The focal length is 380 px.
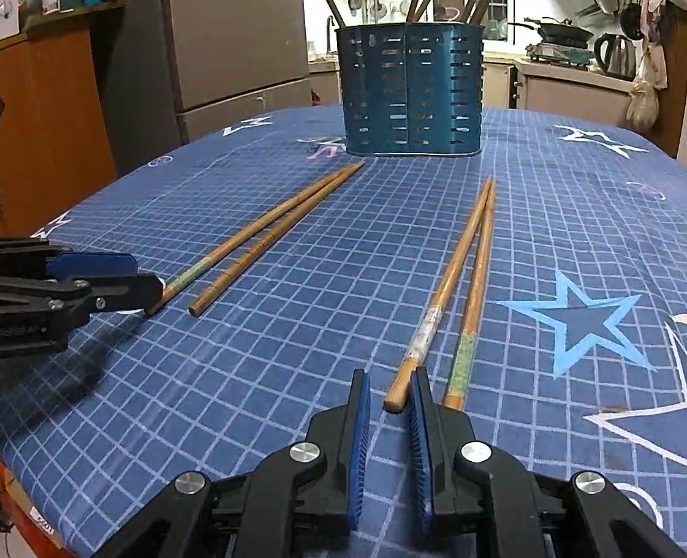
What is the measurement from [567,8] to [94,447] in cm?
343.2

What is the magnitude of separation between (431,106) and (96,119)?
89.8 cm

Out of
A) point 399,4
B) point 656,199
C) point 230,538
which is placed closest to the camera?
point 230,538

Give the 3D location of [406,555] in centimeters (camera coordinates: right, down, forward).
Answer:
(1.5, 7.5, 8.1)

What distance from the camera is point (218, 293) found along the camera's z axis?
195 mm

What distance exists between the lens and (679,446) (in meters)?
0.082

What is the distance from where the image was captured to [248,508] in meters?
0.063

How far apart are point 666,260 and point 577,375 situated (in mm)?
134

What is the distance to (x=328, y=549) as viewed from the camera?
85 mm

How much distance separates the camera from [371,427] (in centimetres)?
12.0

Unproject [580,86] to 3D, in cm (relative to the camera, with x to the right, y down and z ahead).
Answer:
(89.8, -76.4, 112.0)

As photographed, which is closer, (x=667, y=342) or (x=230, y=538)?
(x=230, y=538)

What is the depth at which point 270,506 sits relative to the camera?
0.063 meters

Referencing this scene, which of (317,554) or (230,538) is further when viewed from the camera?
(317,554)

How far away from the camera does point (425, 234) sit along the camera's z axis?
0.741 ft

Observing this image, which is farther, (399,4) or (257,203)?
(399,4)

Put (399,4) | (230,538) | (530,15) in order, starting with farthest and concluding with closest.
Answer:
(399,4), (530,15), (230,538)

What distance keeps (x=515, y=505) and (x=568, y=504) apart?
0.014 meters

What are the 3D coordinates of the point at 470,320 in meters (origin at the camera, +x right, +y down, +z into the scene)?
(0.054, 0.017, 0.153)

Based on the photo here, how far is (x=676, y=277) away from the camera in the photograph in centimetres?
15.8

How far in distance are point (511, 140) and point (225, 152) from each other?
0.368 m

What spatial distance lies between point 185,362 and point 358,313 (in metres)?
0.082

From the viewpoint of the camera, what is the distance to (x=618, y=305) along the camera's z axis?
0.148 metres
